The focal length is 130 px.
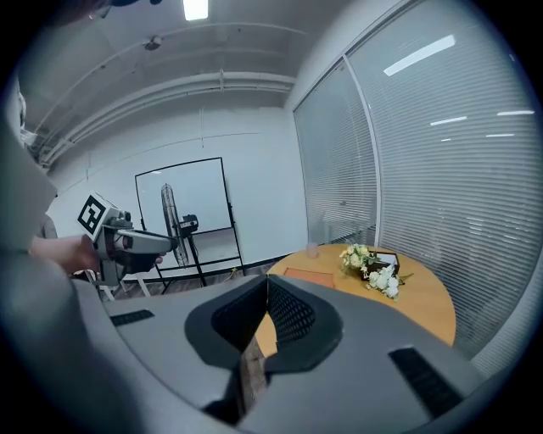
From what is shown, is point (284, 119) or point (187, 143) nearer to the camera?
point (187, 143)

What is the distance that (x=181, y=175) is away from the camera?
142.7 centimetres

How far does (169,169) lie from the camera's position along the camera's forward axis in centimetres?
137.0

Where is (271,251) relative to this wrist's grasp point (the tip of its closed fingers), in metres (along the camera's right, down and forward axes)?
(0.027, 0.590, 2.039)

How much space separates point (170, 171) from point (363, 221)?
89.40 inches

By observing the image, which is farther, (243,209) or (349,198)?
(243,209)

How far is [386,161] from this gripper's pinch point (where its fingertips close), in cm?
111.1

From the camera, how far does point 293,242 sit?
2188mm

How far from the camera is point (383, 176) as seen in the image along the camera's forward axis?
0.755 m

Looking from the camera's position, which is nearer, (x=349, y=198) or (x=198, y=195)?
(x=349, y=198)

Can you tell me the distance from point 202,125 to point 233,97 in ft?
2.422

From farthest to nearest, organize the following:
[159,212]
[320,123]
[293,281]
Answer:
[159,212], [320,123], [293,281]

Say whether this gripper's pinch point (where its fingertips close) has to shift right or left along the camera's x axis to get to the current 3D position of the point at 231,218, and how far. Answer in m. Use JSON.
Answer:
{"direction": "left", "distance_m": 0.524}

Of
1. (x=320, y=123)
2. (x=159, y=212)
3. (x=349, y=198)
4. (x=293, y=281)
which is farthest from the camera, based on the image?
(x=159, y=212)

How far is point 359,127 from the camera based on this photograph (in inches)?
32.34

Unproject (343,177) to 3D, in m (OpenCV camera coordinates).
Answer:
(0.722, -0.363, 1.156)

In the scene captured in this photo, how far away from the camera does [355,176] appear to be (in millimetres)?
1005

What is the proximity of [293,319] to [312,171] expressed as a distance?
5.777 ft

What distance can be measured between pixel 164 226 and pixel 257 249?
4.776 ft

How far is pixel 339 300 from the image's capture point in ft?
0.212

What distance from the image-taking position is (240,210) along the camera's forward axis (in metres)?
1.932

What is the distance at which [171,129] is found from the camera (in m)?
1.512

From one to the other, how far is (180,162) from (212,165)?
0.666 metres

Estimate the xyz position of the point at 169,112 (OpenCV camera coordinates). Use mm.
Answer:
(-1670, -1676, 1436)

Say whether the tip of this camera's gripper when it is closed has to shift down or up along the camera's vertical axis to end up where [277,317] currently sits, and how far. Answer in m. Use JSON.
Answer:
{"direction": "down", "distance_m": 0.031}

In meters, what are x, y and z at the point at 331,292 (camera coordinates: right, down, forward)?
(0.042, 0.055, 0.076)

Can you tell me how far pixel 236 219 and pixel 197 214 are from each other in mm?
586
